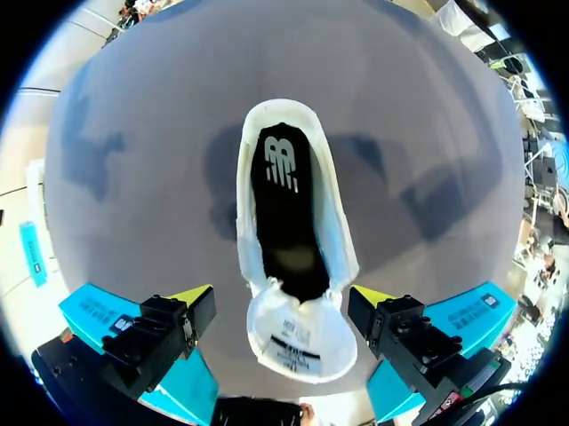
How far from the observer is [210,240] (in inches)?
9.25

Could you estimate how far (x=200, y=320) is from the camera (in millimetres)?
81

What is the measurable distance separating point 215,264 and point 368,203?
21.9cm

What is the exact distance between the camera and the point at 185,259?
243 mm

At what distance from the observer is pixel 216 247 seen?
23.7 centimetres

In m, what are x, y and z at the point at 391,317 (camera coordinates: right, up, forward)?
(0.045, -0.041, 0.060)

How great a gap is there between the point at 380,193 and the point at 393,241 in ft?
0.240

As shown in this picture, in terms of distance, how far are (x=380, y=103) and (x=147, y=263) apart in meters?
0.425

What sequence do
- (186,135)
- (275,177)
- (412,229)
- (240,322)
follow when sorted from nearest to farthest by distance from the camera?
(275,177) → (186,135) → (412,229) → (240,322)

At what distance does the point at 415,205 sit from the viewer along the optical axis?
0.720 ft

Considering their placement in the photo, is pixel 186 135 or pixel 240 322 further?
pixel 240 322

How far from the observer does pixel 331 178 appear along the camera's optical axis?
0.127 metres

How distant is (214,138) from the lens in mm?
206

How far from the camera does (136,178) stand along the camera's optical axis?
8.55 inches

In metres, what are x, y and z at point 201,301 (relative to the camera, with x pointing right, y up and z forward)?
(-0.042, -0.043, 0.083)

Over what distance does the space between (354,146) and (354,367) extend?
0.440 m

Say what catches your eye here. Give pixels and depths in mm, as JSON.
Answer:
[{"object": "shoe", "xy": [290, 204], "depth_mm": 183}]

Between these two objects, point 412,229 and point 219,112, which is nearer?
point 219,112
